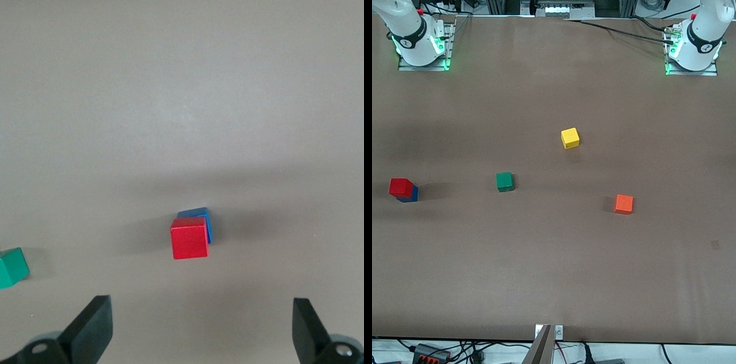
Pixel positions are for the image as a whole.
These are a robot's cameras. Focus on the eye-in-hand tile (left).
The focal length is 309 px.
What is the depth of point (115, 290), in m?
0.54
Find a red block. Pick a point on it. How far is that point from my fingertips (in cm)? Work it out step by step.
Where the fingertips would meet: at (205, 303), depth ≈ 16.4 cm
Red block: at (190, 239), depth ≈ 43.0 cm
Ahead = object depth - fingertip depth = 43.0 - 16.4 = 26.6 cm
Right of the fingertips ≈ -3.8 cm
Down from the fingertips ≈ 0.7 cm
Straight-line distance = √(ahead² + right² + down²) = √(26.6² + (-3.8)² + 0.7²) = 26.9 cm
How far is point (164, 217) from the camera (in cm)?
52.2
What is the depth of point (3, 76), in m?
0.47
